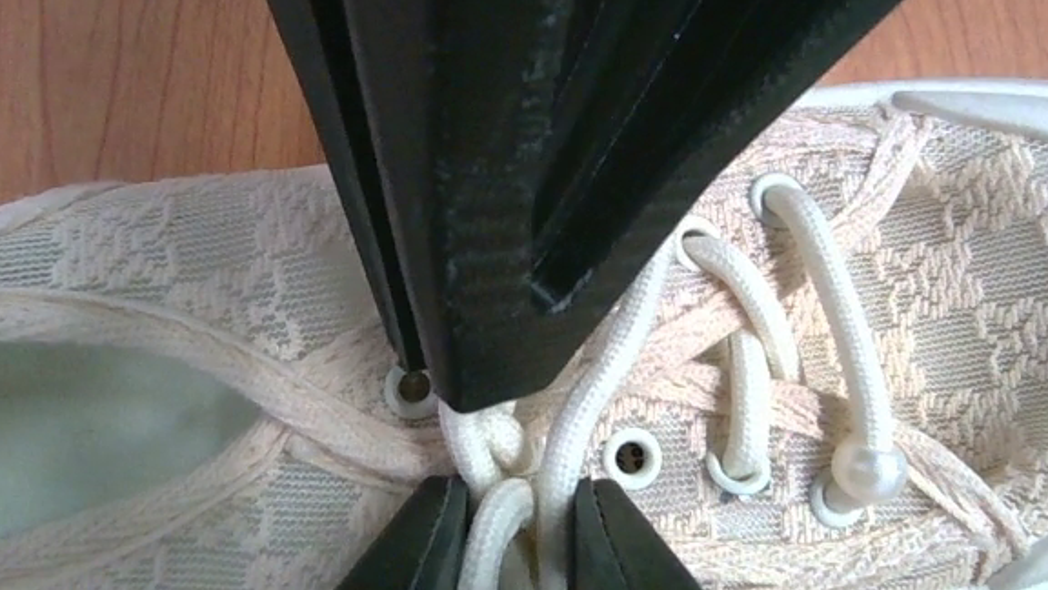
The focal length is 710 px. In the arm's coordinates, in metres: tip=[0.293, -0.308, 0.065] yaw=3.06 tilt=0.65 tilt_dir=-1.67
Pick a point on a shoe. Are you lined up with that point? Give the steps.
Shoe: pixel (854, 421)
Spot straight below the gripper: (522, 522)
Gap right in the image ≈ 0.047 m
Gap up in the image ≈ 0.013 m
Image right, in the arm's axes = (cos(yaw), sin(yaw)) = (cos(3.06), sin(3.06)) = (-0.997, 0.082)
Image up, in the arm's axes = (-sin(yaw), cos(yaw)) = (-0.082, -0.997)
Move = gap right × image right + gap up × image up = 0.047 × (-0.997, 0.082) + 0.013 × (-0.082, -0.997) = (-0.048, -0.009) m
Target = tip + move = (0.293, -0.308) + (-0.048, -0.009) = (0.245, -0.317) m
Distance to move = √((-0.048)² + (-0.009)²) = 0.049 m
Lined up (within 0.02 m)? 0.049 ≥ 0.02, so no
